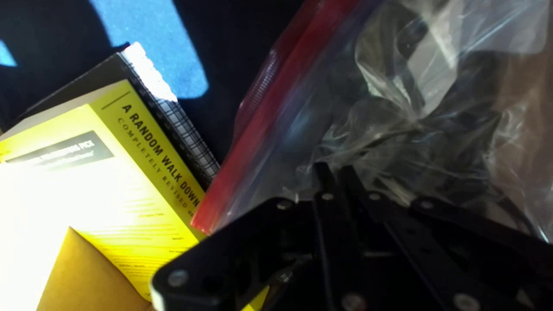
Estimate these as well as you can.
How far away does the zip bag @ column 402, row 125 sit from the point where this was shot?
Answer: About 195 mm.
distance from camera to pixel column 522, row 103?
Answer: About 183 mm.
distance from camera to pixel column 294, row 68?
Answer: About 181 mm.
Let me know the depth of pixel column 206, row 75.
Answer: About 211 mm.
What's the length of the vector from pixel column 173, row 52 to the zip bag @ column 402, row 125?
Answer: About 153 mm.
How far does pixel column 511, row 36 lie from the point of view of this shot?
Answer: About 173 mm.
